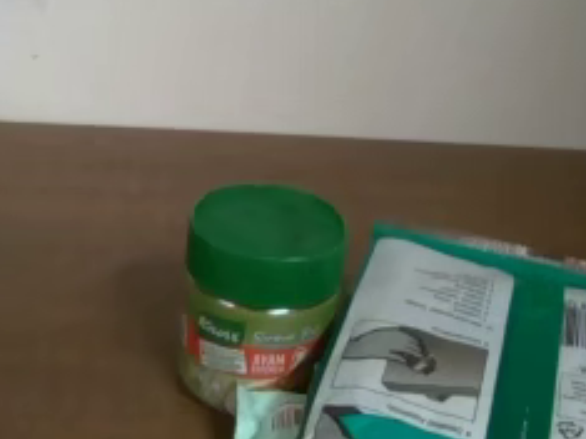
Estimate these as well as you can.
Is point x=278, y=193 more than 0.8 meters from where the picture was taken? Nope
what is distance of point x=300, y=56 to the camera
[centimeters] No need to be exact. It's about 60 centimeters away.
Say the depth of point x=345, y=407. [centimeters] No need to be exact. 29 centimeters or so.
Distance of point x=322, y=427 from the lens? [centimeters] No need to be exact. I'd estimate 28 centimeters.
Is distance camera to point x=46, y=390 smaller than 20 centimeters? Nope
